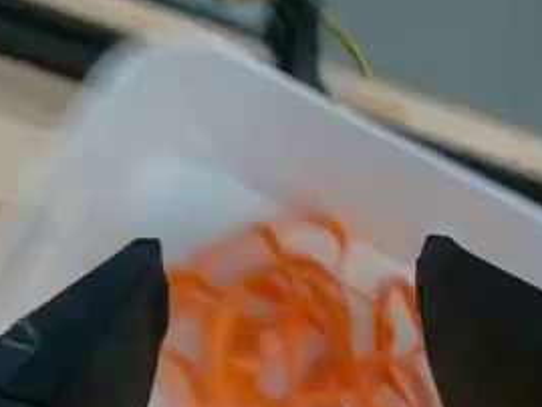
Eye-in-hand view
(1) Estimate the distance from the camera to the spot at (250, 131). Answer in a sentence.
Solution: The camera is 21.7 centimeters from the spot at (250, 131).
(2) Tell me how far it is between the spot at (232, 337) and the spot at (250, 131). Tell me briefly.
Solution: Roughly 7.1 centimeters in a straight line.
(3) What's the distance from my viewpoint to the spot at (232, 337)? Tell me briefly.
Solution: 22.9 centimeters from the camera.
(4) Along the viewing direction, how far away is the spot at (488, 200)? Tell me briefly.
Solution: 18.7 centimeters or so.
(5) How far does the camera sit from the spot at (146, 341)? Answer in a sentence.
Solution: The camera is 9.1 centimeters from the spot at (146, 341).
